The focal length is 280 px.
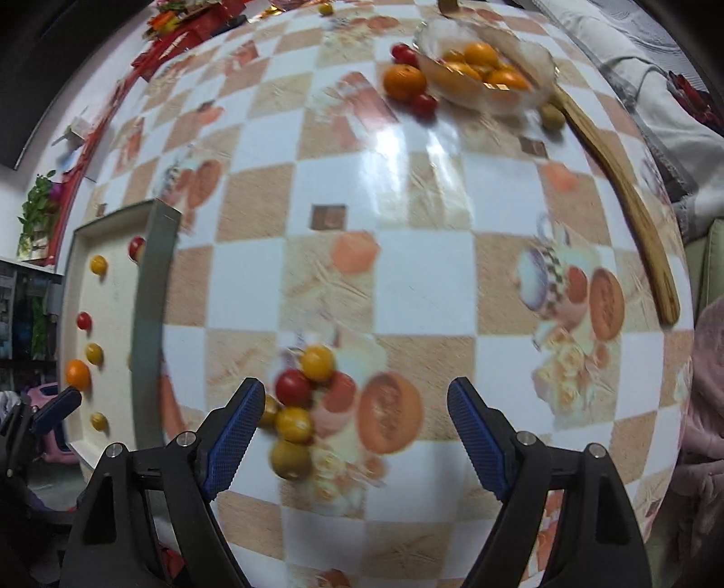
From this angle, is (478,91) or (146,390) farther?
(146,390)

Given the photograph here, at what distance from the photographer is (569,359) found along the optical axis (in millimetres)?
143

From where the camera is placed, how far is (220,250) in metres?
0.20

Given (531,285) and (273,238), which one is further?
(273,238)

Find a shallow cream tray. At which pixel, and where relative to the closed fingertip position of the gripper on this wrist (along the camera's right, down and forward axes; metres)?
(150, 290), offset (-0.169, -0.052, 0.053)

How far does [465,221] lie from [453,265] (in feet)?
0.10

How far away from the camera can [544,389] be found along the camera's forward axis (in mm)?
144

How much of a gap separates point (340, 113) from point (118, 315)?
0.944 ft

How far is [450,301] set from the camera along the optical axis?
0.533 feet

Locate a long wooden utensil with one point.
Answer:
(629, 204)

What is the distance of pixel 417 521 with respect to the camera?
14.7cm

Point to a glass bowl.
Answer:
(534, 97)

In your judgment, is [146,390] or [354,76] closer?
[146,390]

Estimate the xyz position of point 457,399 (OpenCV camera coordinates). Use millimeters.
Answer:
(40, 36, 101)

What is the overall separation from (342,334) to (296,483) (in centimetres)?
11.2

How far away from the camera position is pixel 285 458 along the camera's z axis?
0.481 ft

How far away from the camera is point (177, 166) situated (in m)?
0.22

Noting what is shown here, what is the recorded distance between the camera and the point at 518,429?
144mm

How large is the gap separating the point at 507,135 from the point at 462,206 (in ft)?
0.28

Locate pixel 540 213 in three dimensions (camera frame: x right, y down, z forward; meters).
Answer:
(0.132, -0.068, 0.157)
